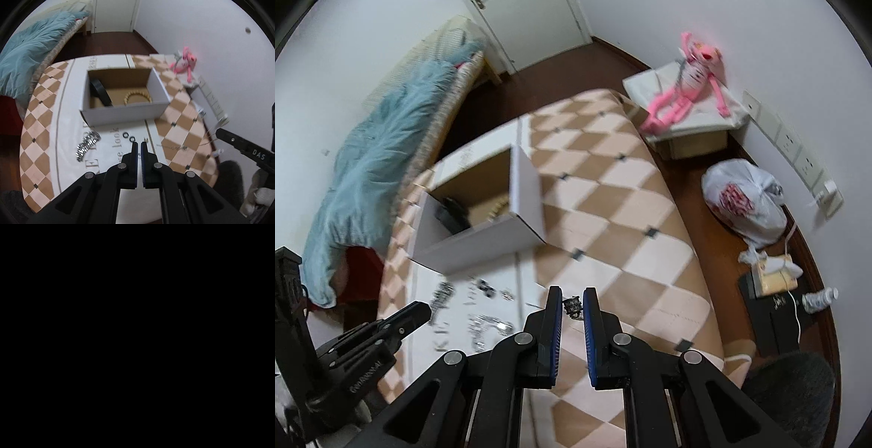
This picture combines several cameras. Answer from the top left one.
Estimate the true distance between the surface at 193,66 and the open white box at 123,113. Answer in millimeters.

888

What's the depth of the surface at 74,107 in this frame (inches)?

9.5

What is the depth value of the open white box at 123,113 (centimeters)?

21.1

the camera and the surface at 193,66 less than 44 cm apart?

no

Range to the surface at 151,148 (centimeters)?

23.1

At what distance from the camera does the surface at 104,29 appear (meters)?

1.616

